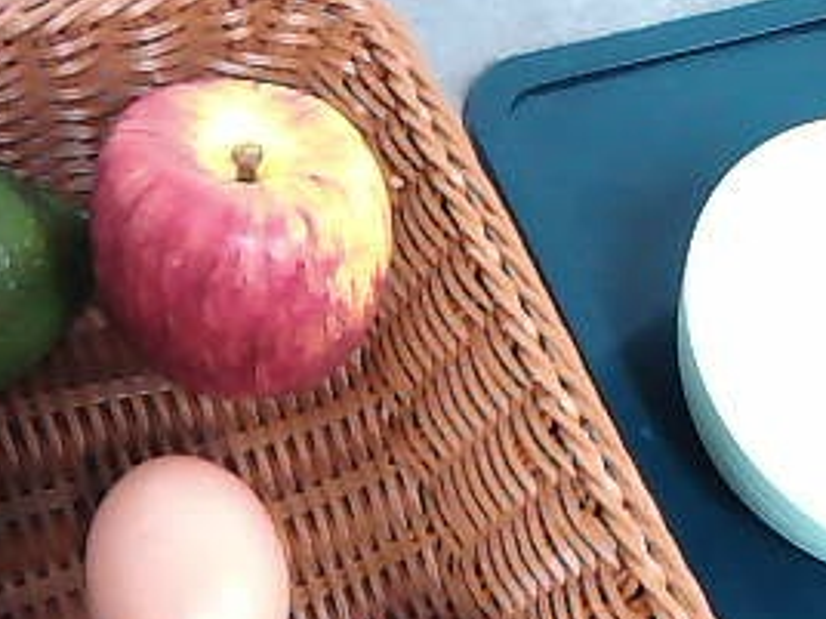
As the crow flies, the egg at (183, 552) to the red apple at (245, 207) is eight centimetres.
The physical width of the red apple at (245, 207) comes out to seven centimetres.
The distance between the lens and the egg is thirty-one centimetres.
